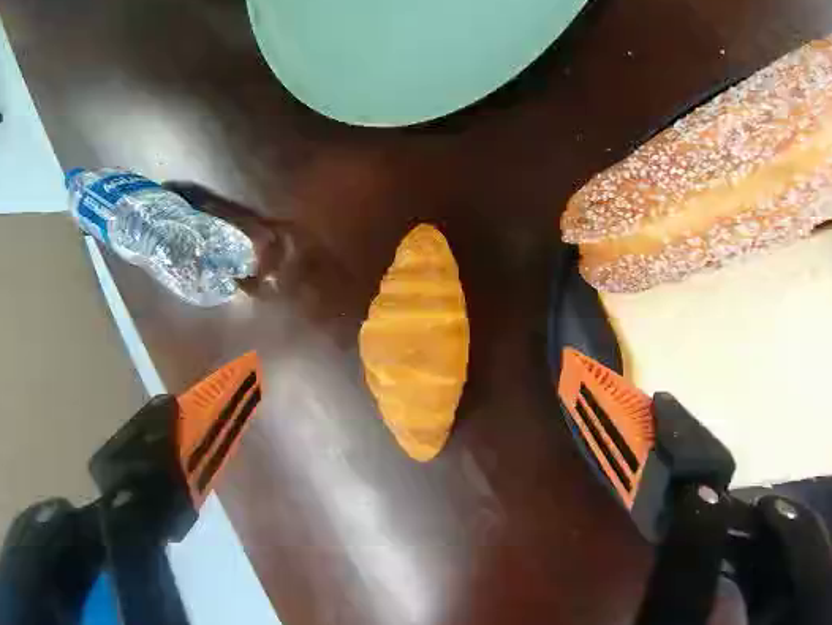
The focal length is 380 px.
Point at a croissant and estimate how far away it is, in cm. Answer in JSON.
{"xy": [416, 342], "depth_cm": 20.6}
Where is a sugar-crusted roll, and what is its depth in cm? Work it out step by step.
Position in the image: (736, 173)
Opposite edges: (707, 102), (788, 240)
Apparent size = sqrt((788 - 707)^2 + (240 - 102)^2) = 160 px
Physical size ≈ 5.8 cm
Depth = focal length * physical size / apparent size = 380 * 5.8 / 160 = 13.8 cm
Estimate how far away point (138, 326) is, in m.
0.35
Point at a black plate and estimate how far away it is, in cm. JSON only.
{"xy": [570, 315], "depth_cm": 20.5}
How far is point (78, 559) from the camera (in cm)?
10.1
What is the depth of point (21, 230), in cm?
57.1
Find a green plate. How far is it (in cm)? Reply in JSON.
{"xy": [435, 0], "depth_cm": 22.9}
